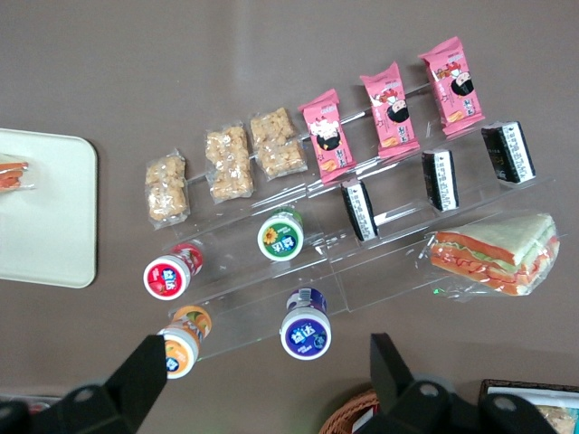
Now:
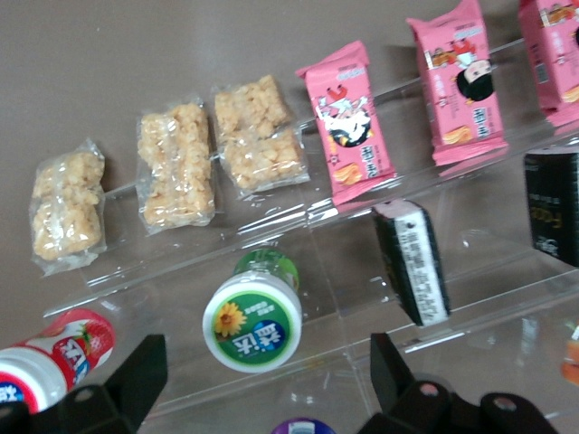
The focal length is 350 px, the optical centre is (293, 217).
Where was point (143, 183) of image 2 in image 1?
[209, 173]
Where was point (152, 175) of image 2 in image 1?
[216, 169]
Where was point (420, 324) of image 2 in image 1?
[362, 240]
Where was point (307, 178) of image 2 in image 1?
[306, 168]
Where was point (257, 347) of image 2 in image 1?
[283, 248]
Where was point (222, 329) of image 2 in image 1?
[266, 240]
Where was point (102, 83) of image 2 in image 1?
[181, 113]
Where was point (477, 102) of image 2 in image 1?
[399, 123]
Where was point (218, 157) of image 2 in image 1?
[254, 157]
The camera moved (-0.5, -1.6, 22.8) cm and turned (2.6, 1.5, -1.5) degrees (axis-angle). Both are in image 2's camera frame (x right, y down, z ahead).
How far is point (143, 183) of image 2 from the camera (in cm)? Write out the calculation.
Match in image 1: (209, 173)
Lens distortion: small
Corrected for the turn = (209, 173) rotated by (-2.6, -1.5, 1.5) degrees = (201, 187)
Disparity in x = 201 − 143 = 58 px
Pixels from centre = 201 − 293 = -92 px
Depth = (focal length × move right − pixels from centre × move ahead) / disparity = (350 × (-0.5) − (-92) × 22.8) / 58 = (-175 − (-2097.6)) / 58 = 1922.6 / 58 = 33.1 cm
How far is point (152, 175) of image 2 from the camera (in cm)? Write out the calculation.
Match in image 1: (216, 169)
Lens distortion: small
Corrected for the turn = (216, 169) rotated by (-2.6, -1.5, 1.5) degrees = (208, 183)
Disparity in x = 208 − 152 = 56 px
Pixels from centre = 208 − 293 = -85 px
Depth = (focal length × move right − pixels from centre × move ahead) / disparity = (350 × (-0.5) − (-85) × 22.8) / 56 = (-175 − (-1938)) / 56 = 1763 / 56 = 31.5 cm
